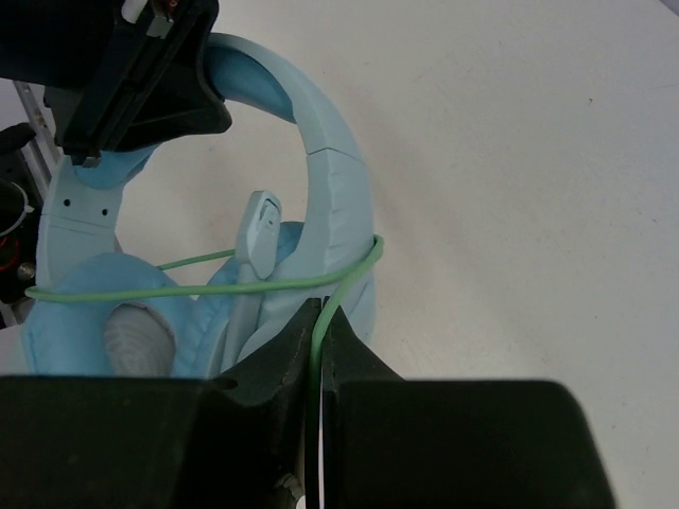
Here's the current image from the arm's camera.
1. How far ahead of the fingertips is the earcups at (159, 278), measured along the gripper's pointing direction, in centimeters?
4.9 centimeters
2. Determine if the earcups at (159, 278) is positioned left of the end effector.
yes
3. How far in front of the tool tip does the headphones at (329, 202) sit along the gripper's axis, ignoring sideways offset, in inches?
1.7 inches
